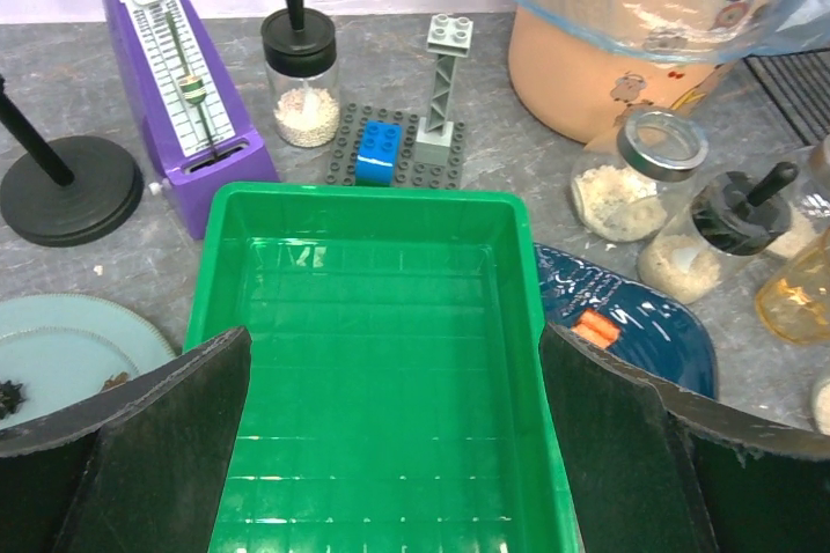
Input: From the camera's view, to reach the cap at (662,142), which way must the tray at (396,457) travel horizontally?
A) left
B) right
Output: B
Input: Is the silver-lidded jar at (634,168) positioned on the right or on the left of the black lid at (301,49), as seen in the image?
A) right
B) left
Output: A
Input: In the image, should the black lid at (301,49) move up or down to reach the cap at (662,142)?
A) down
B) up
Output: A
Input: Compared with 3 centimeters, is the cap at (662,142) narrower?
A) No
B) Yes
Output: A
Input: Which way, up or down in the image, would the tray at (396,457) have to slide to end up at the cap at (662,142)?
A) down
B) up
Output: B
